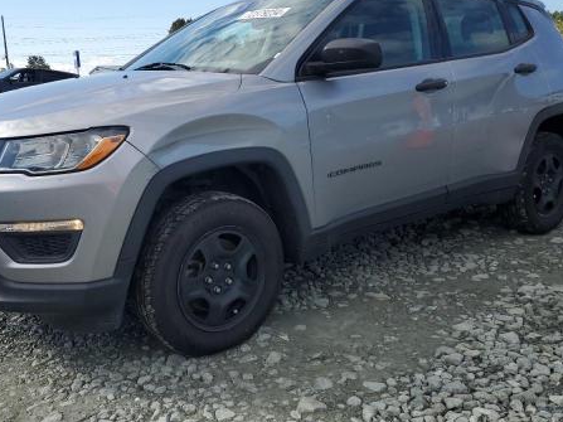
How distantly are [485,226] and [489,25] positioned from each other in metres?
1.50

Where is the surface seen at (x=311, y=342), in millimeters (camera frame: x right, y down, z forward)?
(142, 623, 2872)

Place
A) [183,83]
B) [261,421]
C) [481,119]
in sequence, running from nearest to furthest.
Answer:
[261,421]
[183,83]
[481,119]

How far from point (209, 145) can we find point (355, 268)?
1.59 metres

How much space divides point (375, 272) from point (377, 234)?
0.75 metres

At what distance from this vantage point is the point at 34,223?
225cm

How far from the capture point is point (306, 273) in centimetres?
369

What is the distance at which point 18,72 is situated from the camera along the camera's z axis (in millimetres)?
17961

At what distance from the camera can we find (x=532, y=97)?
13.5 feet

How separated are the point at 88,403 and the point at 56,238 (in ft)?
2.25

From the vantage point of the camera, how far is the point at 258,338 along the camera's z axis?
2889mm

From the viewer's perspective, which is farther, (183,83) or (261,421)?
(183,83)

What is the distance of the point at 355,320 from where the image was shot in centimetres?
310

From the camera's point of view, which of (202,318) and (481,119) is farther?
(481,119)

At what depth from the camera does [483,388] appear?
2478 millimetres

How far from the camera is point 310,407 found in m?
2.36

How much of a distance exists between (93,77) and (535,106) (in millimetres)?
2942

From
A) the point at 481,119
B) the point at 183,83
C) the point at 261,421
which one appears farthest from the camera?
the point at 481,119

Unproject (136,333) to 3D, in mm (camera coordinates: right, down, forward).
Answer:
(-726, 611, 2961)

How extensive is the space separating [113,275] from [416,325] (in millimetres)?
1540

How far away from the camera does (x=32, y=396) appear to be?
8.07 feet

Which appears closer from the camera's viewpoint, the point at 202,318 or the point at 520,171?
the point at 202,318

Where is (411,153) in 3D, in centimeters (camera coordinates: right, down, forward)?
(72, -33, 335)
